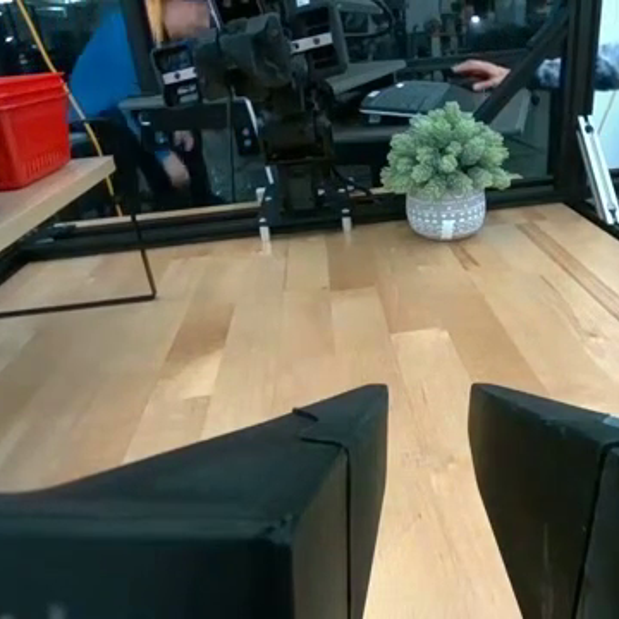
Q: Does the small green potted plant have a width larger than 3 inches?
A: yes
